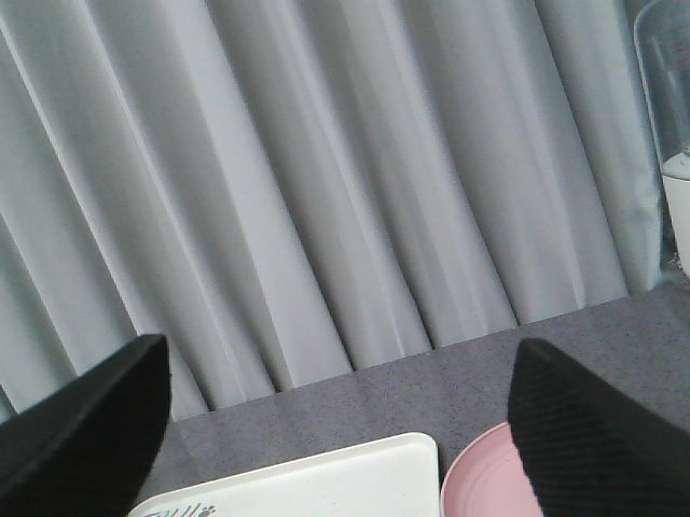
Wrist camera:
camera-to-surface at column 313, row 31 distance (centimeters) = 70.8
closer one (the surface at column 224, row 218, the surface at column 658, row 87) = surface at column 658, row 87
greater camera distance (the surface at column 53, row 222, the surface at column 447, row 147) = surface at column 53, row 222
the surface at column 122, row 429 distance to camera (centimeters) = 9.4
